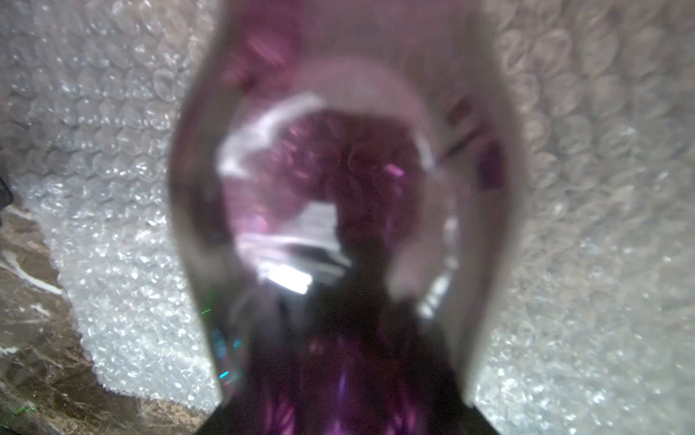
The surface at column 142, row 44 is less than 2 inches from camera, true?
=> no
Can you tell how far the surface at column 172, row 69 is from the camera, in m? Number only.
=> 0.086
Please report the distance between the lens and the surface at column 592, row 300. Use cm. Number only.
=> 8.5
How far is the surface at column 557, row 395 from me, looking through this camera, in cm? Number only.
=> 10.0
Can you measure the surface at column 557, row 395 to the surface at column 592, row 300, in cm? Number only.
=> 4.4
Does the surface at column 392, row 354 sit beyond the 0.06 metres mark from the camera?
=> yes
